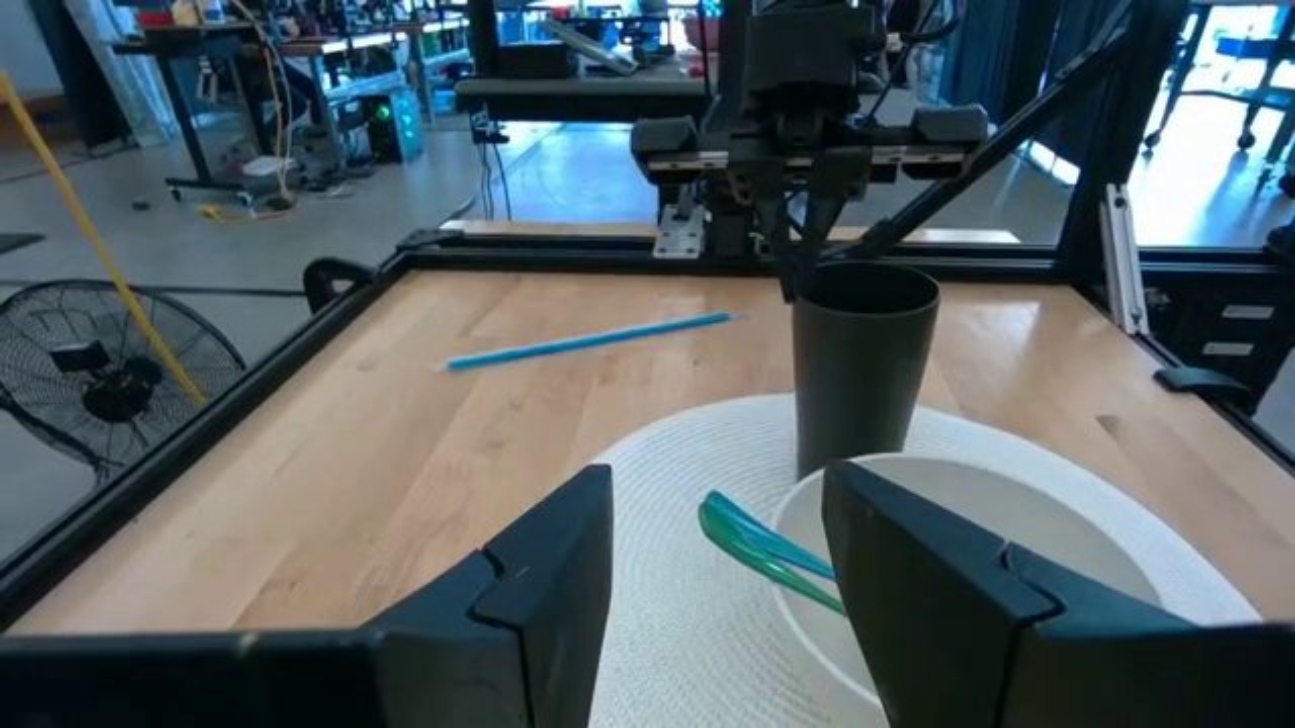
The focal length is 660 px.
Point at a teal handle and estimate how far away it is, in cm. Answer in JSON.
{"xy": [721, 532], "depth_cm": 25.3}
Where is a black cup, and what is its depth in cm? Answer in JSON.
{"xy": [860, 294], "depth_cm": 37.8}
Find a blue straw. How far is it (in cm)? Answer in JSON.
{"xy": [466, 362], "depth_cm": 55.6}
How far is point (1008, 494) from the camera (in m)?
0.310
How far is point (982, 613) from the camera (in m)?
0.064
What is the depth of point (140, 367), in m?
1.473
